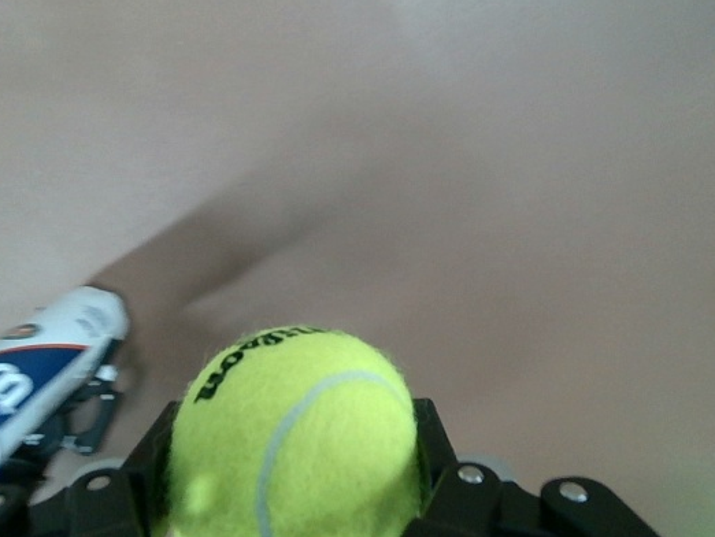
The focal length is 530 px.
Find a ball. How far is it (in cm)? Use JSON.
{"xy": [293, 444], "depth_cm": 11.9}
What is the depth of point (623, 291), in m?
0.49
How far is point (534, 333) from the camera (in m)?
0.52
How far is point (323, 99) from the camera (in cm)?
46.5
